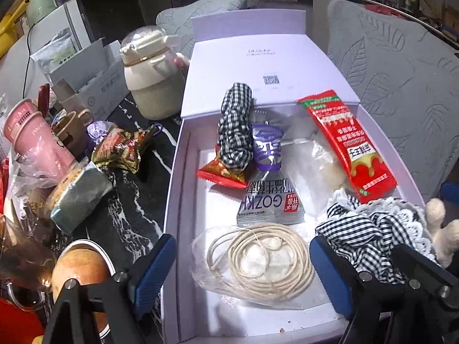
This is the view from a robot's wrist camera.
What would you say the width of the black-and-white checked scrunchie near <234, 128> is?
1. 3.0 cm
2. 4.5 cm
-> 1
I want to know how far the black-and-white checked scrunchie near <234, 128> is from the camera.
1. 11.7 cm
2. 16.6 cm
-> 2
